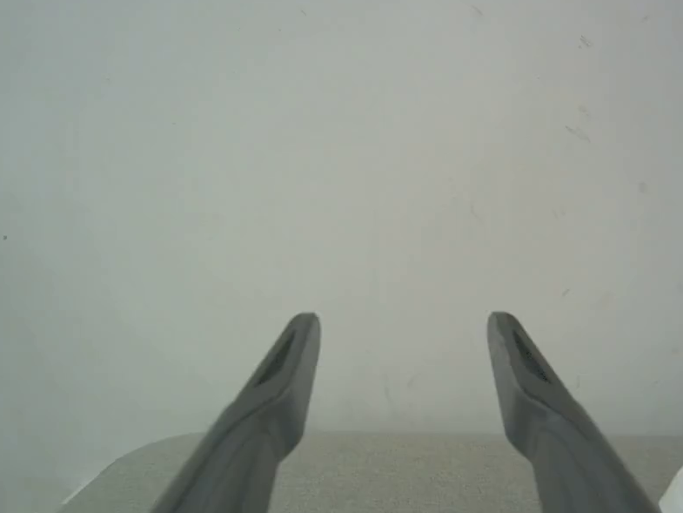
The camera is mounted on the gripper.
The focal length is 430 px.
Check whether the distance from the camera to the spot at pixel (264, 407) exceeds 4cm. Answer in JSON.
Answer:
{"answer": true}
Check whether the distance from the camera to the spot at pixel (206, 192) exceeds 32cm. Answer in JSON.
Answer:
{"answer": true}
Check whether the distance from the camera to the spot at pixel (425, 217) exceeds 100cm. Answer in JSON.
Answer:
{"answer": false}
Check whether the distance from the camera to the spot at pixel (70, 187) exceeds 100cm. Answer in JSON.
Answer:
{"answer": false}
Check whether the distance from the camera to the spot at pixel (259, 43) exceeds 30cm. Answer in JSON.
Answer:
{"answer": true}
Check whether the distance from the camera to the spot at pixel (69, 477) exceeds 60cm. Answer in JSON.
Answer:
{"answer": true}
